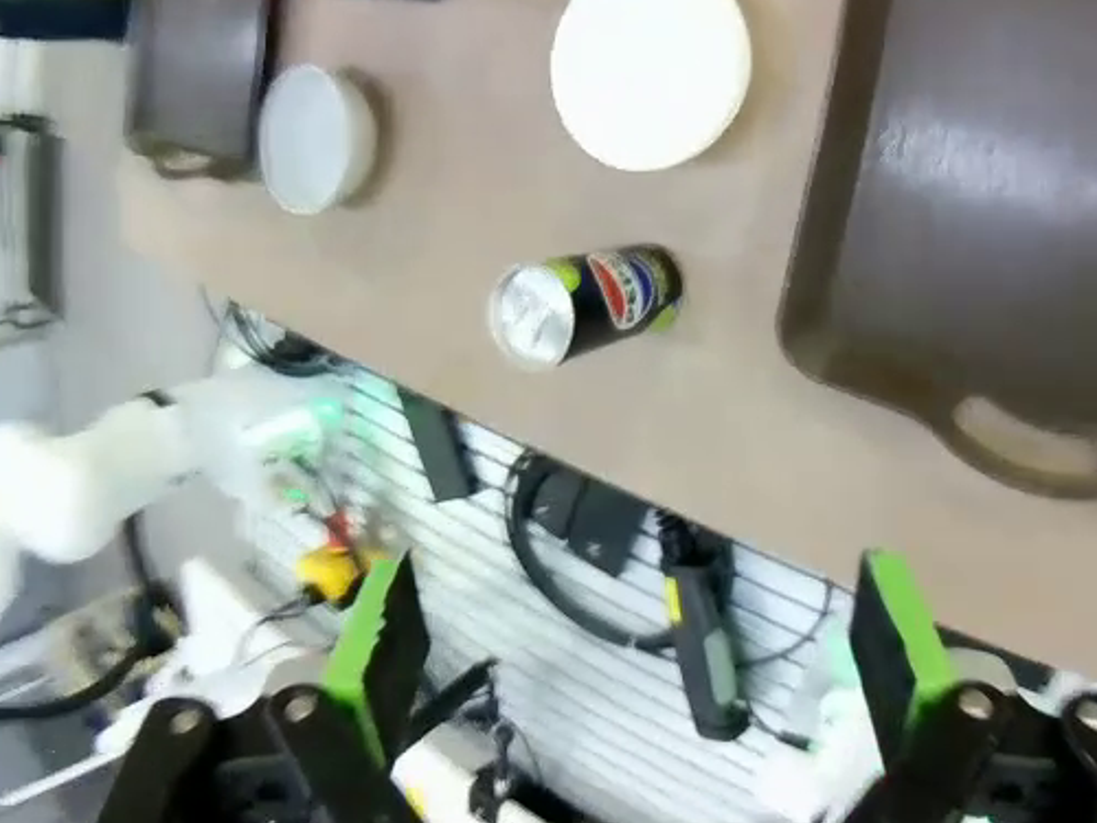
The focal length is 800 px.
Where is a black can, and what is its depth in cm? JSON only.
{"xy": [575, 303], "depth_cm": 37.5}
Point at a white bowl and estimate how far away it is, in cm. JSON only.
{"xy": [317, 134], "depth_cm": 55.2}
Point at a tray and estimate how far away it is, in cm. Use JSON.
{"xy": [1058, 244], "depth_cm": 34.8}
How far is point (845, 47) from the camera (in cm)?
36.0
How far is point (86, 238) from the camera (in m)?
2.818
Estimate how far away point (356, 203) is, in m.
0.598
